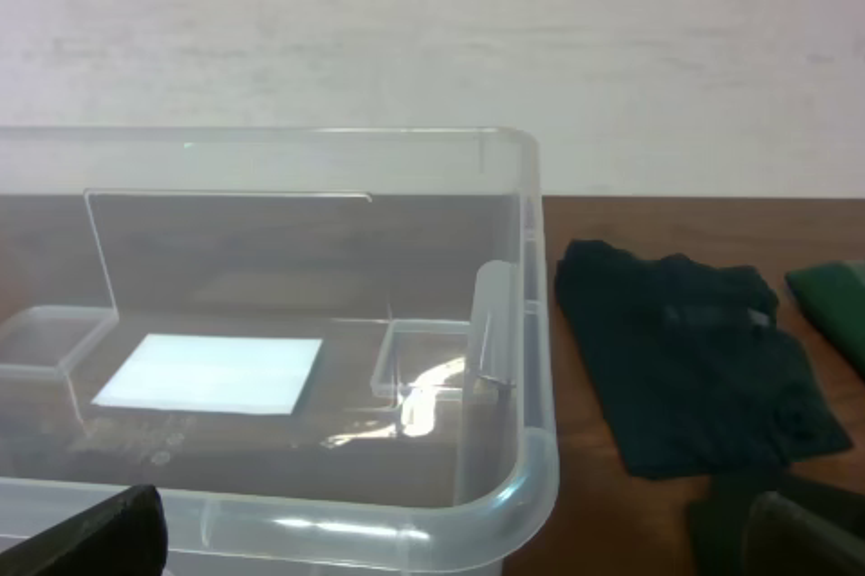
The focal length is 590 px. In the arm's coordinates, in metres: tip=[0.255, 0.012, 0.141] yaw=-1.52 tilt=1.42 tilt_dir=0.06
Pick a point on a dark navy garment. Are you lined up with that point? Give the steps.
Dark navy garment: at (683, 353)
Where the gripper would land if it went straight down: below the image
Gap right in the image: about 0.125 m
Gap up in the image: about 0.217 m
Image right, in the arm's axes = (cos(yaw), sin(yaw)) = (cos(-1.52), sin(-1.52)) = (0.051, -0.999)
Image up, in the arm's axes = (-sin(yaw), cos(yaw)) = (0.999, 0.051)
Move = gap right * image right + gap up * image up = 0.125 * (0.051, -0.999) + 0.217 * (0.999, 0.051) = (0.223, -0.114) m
Goal = tip + move = (0.255, 0.012) + (0.223, -0.114) = (0.478, -0.102) m
Length of the move = sqrt(0.223^2 + (-0.114)^2) = 0.250 m
Lined up (within 0.02 m)? 0.250 >= 0.02, so no
